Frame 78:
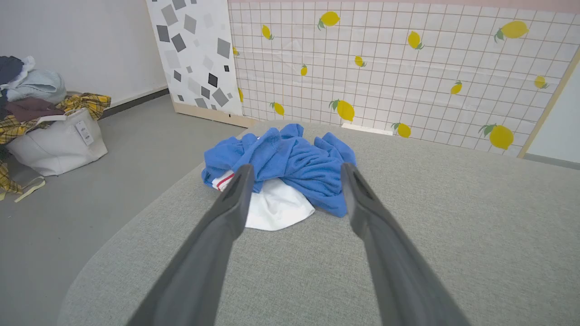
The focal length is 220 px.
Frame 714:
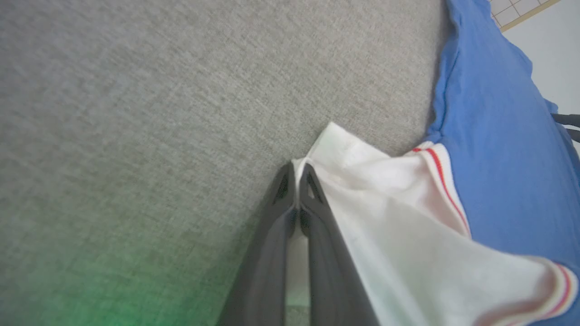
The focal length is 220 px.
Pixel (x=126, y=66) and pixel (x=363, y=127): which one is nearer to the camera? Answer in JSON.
{"estimate": "pixel (x=126, y=66)"}
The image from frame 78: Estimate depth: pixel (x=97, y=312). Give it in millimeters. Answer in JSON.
{"estimate_mm": 212}
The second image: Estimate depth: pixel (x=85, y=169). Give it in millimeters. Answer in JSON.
{"estimate_mm": 65}
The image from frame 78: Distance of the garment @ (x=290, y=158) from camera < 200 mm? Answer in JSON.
{"estimate": false}
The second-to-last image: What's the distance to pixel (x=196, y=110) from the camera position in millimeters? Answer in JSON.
{"estimate_mm": 1376}
